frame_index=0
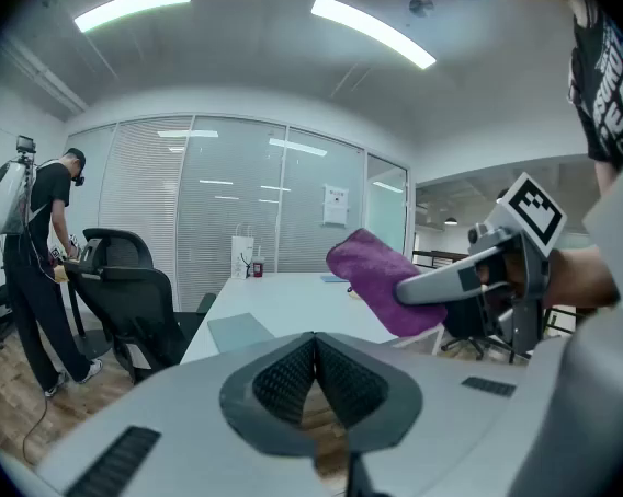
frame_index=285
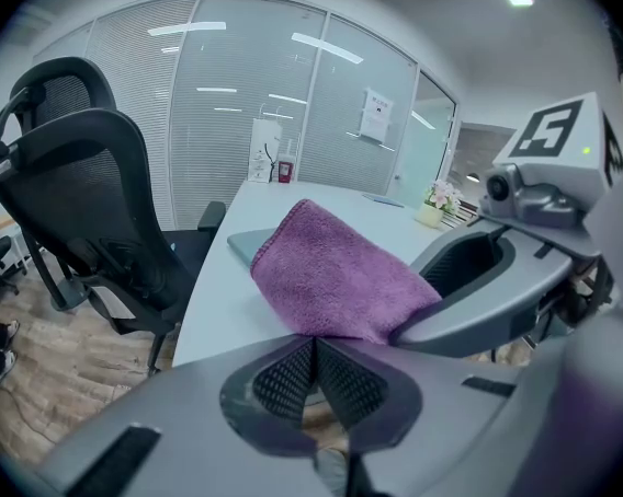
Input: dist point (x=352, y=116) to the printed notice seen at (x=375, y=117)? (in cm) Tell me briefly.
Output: 26 cm
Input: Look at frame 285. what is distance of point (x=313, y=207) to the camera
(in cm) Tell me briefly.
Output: Approximately 10 cm.
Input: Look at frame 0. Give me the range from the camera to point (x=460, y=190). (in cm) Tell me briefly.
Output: That's 210 cm.
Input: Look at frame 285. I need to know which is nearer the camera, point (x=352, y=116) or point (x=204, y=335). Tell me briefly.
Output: Point (x=204, y=335) is closest.
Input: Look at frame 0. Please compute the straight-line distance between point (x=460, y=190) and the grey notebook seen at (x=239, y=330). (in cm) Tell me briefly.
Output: Looks like 338 cm.
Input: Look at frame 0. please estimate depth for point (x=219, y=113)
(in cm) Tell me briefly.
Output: Depth: 144 cm.
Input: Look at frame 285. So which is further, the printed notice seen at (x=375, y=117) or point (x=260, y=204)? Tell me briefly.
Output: That's the printed notice seen at (x=375, y=117).
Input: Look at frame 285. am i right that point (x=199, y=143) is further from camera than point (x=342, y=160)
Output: Nope
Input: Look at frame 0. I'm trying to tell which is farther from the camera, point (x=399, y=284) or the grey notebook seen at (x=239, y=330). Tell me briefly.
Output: The grey notebook seen at (x=239, y=330).
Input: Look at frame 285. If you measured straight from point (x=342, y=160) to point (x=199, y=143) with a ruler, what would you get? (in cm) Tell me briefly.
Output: The distance is about 125 cm.
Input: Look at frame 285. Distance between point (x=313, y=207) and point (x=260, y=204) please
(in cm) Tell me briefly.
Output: That's roughly 33 cm.
